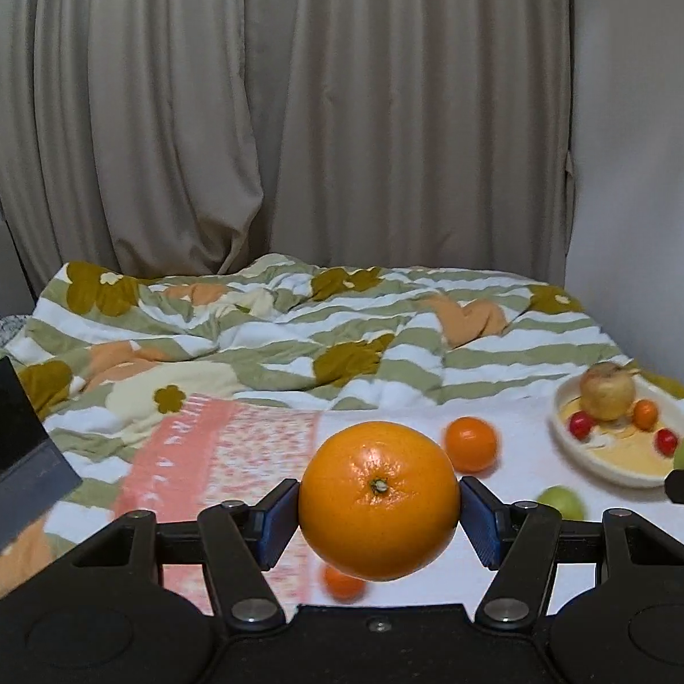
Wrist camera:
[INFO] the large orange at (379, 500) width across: 5 cm.
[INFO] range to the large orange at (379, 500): 12 cm.
